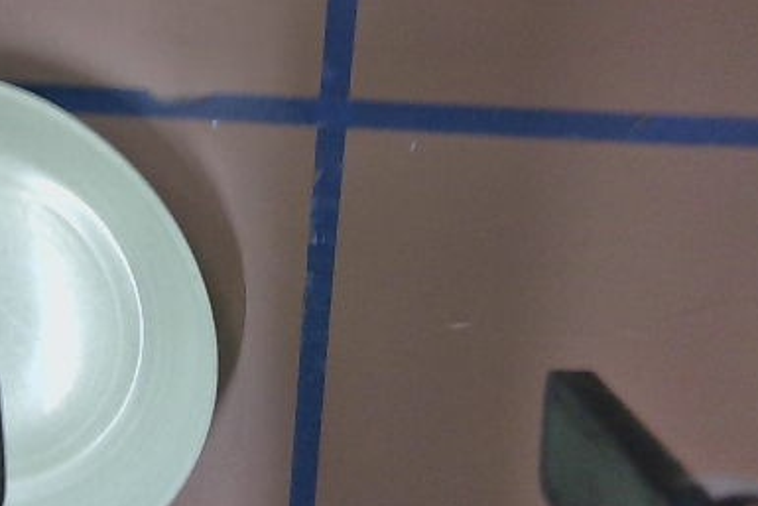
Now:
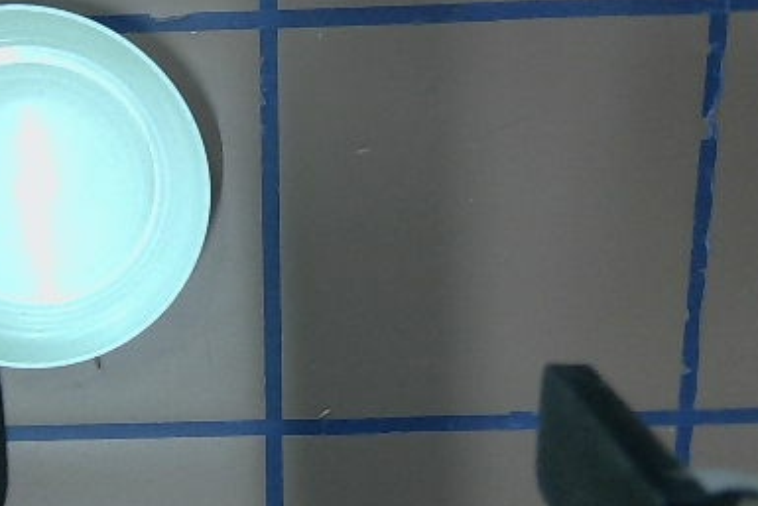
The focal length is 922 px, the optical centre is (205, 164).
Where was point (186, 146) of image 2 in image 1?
[183, 297]
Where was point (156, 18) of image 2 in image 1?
[158, 98]
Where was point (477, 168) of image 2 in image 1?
[643, 369]
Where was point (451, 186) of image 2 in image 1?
hidden
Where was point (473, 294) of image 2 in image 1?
out of view
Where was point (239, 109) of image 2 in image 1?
[275, 245]
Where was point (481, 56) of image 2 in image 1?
[673, 201]
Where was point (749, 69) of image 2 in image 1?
out of view
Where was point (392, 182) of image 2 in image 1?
[504, 375]
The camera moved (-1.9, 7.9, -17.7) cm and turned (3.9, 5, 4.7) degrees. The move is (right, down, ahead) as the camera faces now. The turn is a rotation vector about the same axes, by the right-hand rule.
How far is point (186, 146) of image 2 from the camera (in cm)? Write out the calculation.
Match in image 1: (183, 297)
Lens distortion: small
Without the rotation = (183, 297) rotated by (-3.9, -5, -4.7) degrees = (115, 367)
Shift in y = 367 − 146 = 221 px
Pixels from centre = 367 − 164 = 203 px
Depth = (focal length × move down − pixels from centre × move ahead) / shift = (922 × 7.9 − 203 × (-17.7)) / 221 = (7283.8 − (-3593.1)) / 221 = 10876.9 / 221 = 49.2 cm
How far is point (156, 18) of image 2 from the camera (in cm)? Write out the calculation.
Match in image 1: (158, 98)
Lens distortion: small
Without the rotation = (158, 98) rotated by (-3.9, -5, -4.7) degrees = (74, 168)
Shift in y = 168 − 18 = 150 px
Pixels from centre = 168 − 164 = 4 px
Depth = (focal length × move down − pixels from centre × move ahead) / shift = (922 × 7.9 − 4 × (-17.7)) / 150 = (7283.8 − (-70.8)) / 150 = 7354.6 / 150 = 49.0 cm
